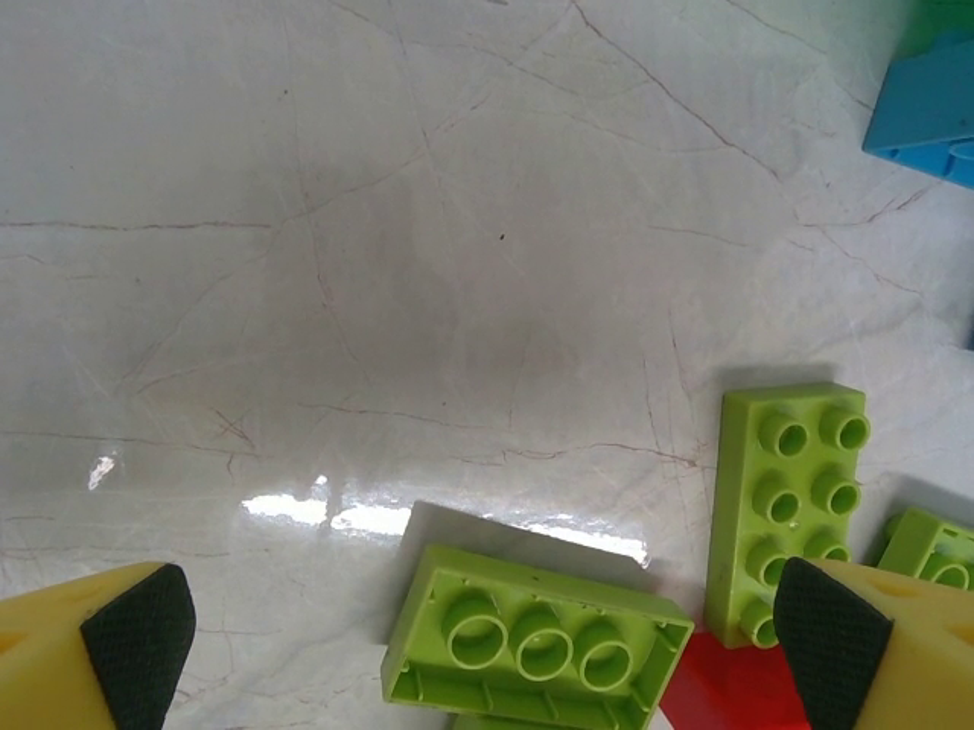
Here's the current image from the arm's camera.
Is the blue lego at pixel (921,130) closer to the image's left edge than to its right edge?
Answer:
no
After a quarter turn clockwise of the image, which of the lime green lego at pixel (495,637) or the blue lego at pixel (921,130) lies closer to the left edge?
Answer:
the lime green lego
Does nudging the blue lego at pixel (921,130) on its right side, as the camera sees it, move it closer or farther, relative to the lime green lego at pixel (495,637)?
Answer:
closer
